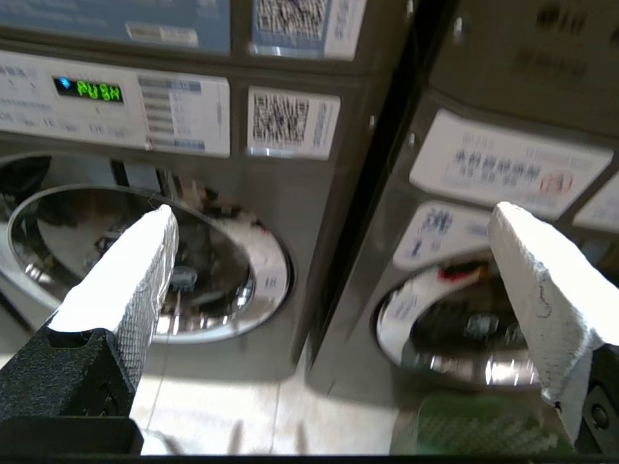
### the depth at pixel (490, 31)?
0.373 metres

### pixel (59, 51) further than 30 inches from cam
no

